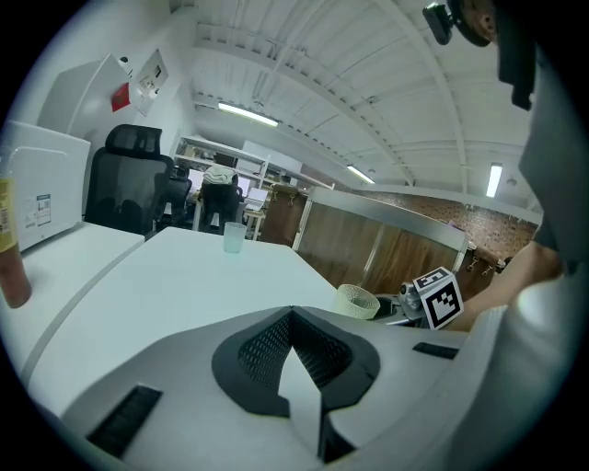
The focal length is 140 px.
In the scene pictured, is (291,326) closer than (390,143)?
Yes

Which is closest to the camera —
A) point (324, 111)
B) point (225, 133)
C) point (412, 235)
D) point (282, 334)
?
point (282, 334)

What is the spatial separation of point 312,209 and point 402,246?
43.7cm

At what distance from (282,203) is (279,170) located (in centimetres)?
281.8

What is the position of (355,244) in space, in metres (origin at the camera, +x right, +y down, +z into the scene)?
(0.271, 0.045, 0.577)

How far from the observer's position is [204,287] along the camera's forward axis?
25.8 cm

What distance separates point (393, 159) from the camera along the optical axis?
2.50 metres

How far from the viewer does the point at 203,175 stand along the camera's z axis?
1.22 meters

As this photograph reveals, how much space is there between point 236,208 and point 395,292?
1.71 metres

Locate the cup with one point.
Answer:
(358, 302)

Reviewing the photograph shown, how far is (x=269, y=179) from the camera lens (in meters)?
3.02

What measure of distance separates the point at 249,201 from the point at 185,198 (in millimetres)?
1108

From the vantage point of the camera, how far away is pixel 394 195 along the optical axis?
3683 mm

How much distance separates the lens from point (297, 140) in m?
3.06

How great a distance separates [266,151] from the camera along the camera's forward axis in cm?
370.7

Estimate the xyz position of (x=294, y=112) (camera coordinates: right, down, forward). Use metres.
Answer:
(0.009, -2.477, 2.298)

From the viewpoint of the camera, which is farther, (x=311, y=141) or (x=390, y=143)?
(x=311, y=141)

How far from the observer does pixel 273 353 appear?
0.231ft
